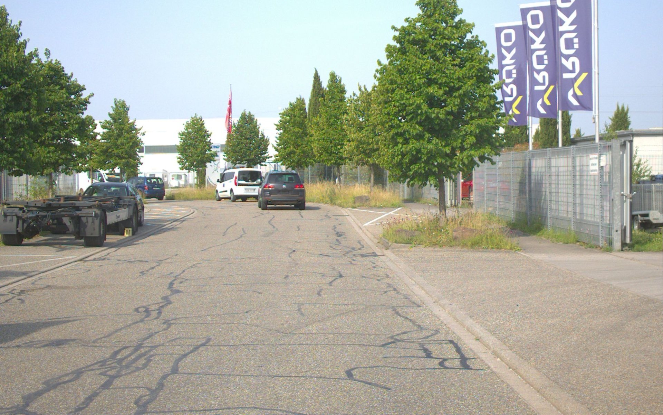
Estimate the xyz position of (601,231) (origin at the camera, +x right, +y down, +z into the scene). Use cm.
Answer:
(566, 59, 2459)

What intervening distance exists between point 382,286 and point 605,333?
647 cm

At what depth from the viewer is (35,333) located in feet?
41.2

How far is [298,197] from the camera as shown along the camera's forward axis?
50435 millimetres

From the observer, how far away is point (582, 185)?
27.6m

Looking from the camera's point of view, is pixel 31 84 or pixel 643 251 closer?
pixel 643 251

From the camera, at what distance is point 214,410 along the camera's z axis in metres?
8.11

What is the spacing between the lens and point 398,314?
46.4 ft

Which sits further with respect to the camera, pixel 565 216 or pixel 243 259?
pixel 565 216

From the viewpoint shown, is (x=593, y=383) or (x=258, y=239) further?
(x=258, y=239)

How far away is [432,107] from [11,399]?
1834cm

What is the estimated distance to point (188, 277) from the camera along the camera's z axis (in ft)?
63.0

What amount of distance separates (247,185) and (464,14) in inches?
1524

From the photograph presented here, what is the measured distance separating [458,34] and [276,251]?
6413 mm

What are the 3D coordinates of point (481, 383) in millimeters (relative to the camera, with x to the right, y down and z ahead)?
(1207, 1412, 9353)

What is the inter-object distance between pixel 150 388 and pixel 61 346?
288cm

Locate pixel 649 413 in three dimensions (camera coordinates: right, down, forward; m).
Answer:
(2.08, 1.36, 7.70)

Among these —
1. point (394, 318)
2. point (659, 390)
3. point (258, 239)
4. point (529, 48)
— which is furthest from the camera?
point (529, 48)

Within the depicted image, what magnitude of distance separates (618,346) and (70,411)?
5.09 metres

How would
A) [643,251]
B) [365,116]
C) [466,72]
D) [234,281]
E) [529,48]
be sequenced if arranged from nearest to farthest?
1. [234,281]
2. [643,251]
3. [466,72]
4. [529,48]
5. [365,116]

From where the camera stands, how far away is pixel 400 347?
11315 mm

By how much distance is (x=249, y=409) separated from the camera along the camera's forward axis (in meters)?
8.09

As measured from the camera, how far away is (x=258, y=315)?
13830mm
